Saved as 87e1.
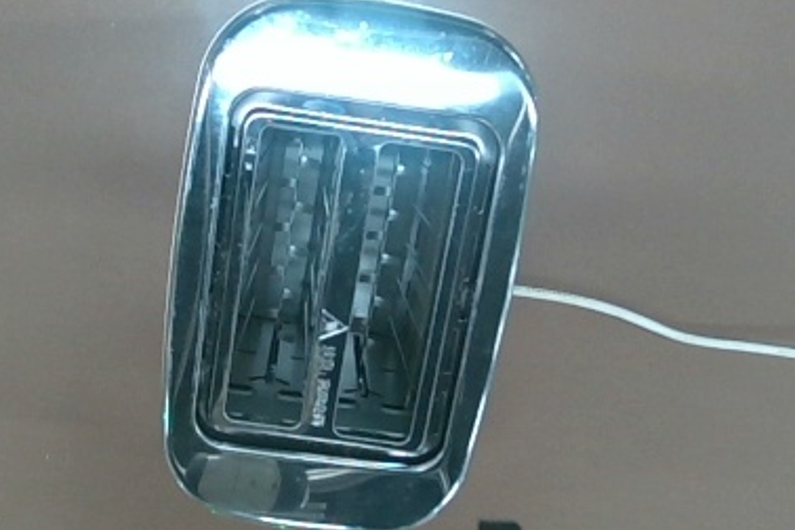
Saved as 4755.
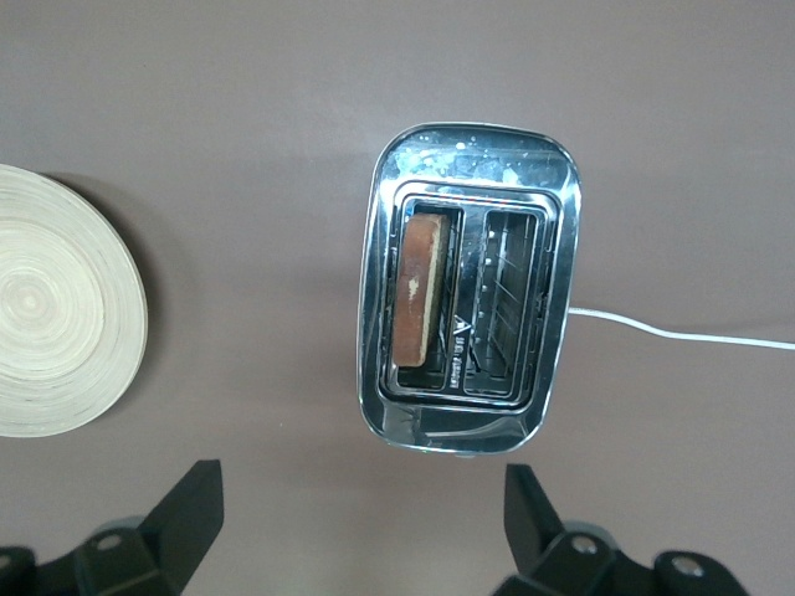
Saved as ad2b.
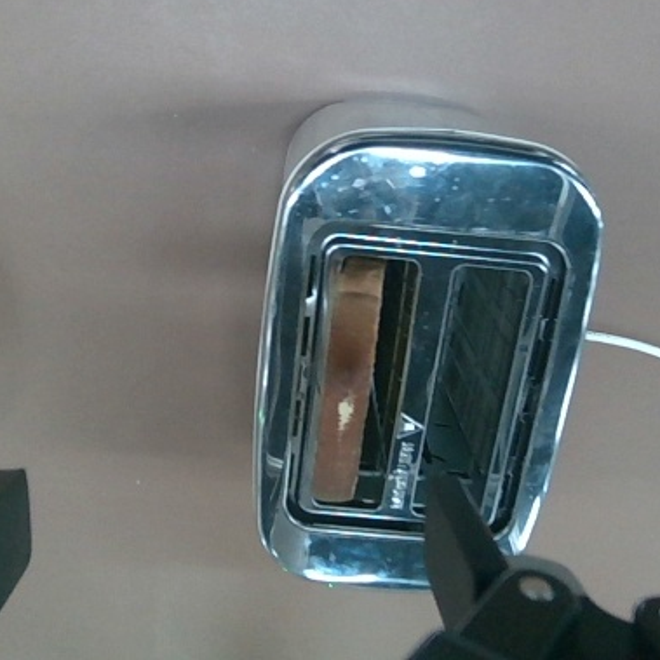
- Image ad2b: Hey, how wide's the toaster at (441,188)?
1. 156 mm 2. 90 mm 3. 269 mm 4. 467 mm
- 1.
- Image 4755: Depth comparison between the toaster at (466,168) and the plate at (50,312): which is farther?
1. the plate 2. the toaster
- 1.
